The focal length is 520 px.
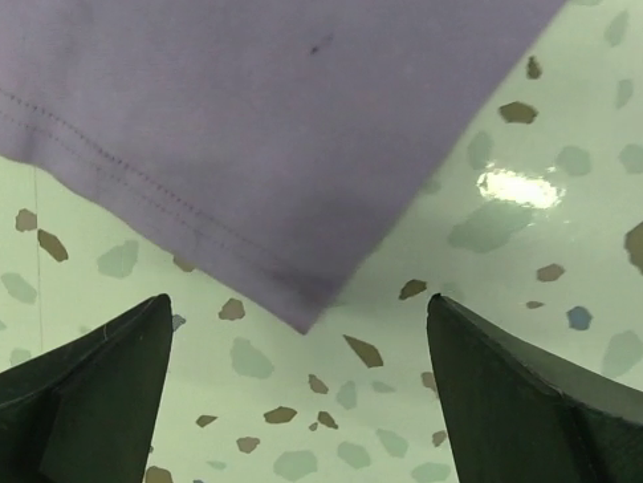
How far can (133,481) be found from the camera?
0.11 metres

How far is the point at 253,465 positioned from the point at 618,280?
159 millimetres

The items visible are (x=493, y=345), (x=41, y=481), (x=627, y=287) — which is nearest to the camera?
(x=41, y=481)

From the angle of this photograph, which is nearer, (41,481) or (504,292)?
(41,481)

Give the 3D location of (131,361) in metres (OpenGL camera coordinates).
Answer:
(-0.041, -0.026, -0.112)

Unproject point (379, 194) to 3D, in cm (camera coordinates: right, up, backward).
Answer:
(1.8, 1.5, -16.4)

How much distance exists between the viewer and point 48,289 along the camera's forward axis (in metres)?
0.20

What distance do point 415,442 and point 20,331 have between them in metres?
0.17

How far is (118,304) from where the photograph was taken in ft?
0.64

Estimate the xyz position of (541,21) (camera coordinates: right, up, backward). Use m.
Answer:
(0.058, 0.058, -0.139)

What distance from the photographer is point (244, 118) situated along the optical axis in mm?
159

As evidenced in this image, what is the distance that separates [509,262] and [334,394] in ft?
0.27

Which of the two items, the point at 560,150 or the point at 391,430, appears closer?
the point at 560,150

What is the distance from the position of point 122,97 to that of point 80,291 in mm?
78

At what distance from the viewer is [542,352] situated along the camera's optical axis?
0.334ft

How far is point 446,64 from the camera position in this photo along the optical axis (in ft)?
0.48

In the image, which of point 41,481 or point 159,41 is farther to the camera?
point 159,41

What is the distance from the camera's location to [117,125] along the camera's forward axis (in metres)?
0.16

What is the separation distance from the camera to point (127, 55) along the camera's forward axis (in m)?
0.15

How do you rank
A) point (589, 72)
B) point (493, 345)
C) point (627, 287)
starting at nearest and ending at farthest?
point (493, 345) → point (589, 72) → point (627, 287)

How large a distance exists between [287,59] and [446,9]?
0.04 metres

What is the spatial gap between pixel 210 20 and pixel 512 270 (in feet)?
0.40

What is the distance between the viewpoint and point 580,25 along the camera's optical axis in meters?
0.14
